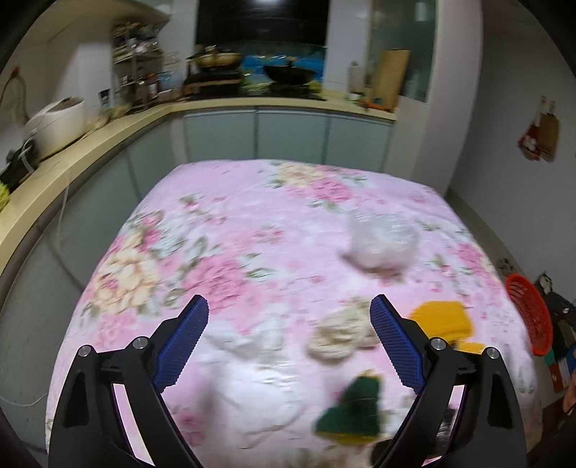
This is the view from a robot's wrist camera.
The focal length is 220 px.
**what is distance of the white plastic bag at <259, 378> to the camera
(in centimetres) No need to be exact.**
17 centimetres

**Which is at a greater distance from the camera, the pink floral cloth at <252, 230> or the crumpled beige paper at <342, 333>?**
the pink floral cloth

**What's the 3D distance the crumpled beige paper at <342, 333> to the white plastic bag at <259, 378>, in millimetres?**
82 millimetres

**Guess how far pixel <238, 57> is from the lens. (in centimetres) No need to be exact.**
89 centimetres

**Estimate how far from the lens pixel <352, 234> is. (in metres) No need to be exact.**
0.25 metres

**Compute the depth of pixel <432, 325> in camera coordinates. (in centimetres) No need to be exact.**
16 centimetres

